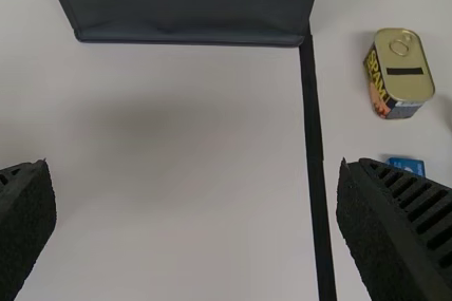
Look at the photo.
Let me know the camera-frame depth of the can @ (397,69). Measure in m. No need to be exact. I'd estimate 0.47m.
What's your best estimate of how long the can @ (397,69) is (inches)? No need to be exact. 4in end to end.
